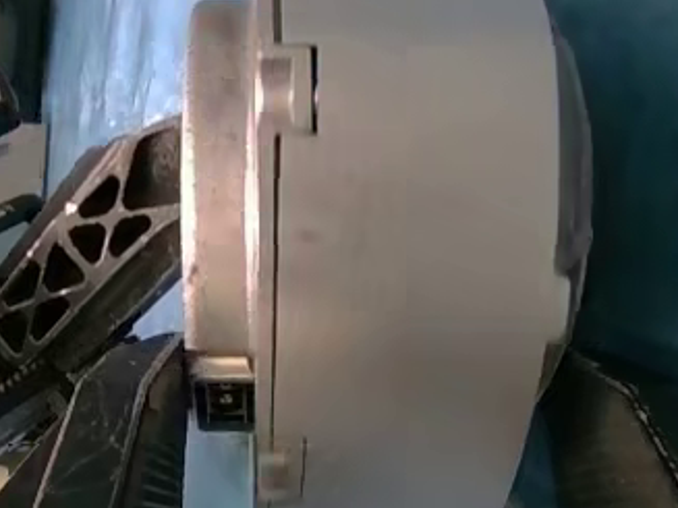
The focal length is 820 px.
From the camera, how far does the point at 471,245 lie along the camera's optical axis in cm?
7.5

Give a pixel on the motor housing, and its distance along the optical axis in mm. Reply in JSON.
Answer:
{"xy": [411, 173], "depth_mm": 74}

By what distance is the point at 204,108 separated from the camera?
0.300ft

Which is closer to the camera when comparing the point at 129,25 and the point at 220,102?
the point at 220,102

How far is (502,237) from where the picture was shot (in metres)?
0.075

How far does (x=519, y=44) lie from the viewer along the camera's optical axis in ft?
0.259

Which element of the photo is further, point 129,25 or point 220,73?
point 129,25

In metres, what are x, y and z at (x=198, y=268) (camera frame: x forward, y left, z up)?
(0.089, 0.016, -0.002)

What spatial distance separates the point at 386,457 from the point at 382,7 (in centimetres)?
4.4

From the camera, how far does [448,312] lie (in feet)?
0.250

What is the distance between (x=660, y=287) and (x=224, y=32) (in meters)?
0.058

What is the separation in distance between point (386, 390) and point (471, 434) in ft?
0.034

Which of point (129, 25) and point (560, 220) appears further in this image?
point (129, 25)

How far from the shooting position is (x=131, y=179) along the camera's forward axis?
14.6cm

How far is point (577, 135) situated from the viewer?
0.267 feet

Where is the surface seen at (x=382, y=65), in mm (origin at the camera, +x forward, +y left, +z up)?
(76, -4, 17)

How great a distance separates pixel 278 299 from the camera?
75 mm
